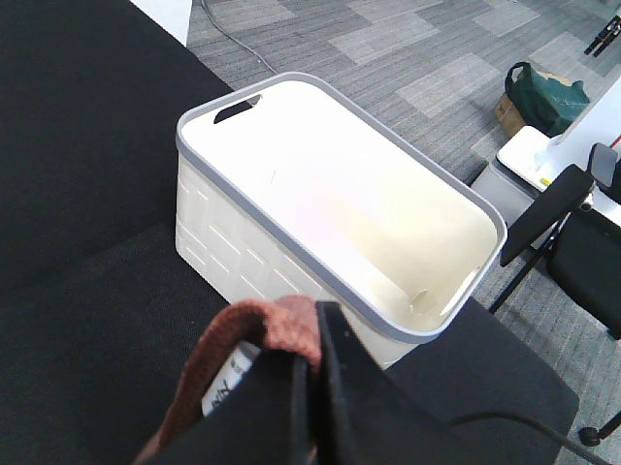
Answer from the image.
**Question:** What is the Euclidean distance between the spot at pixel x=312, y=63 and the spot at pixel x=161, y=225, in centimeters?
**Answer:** 205.2 cm

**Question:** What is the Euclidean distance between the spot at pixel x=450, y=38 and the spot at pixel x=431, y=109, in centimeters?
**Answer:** 98.7 cm

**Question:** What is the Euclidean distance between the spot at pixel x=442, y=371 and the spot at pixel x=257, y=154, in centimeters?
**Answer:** 41.0 cm

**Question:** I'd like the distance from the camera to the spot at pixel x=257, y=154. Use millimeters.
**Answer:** 726 mm

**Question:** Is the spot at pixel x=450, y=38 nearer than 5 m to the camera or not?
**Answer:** yes

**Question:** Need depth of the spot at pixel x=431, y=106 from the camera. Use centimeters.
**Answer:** 262.8 cm

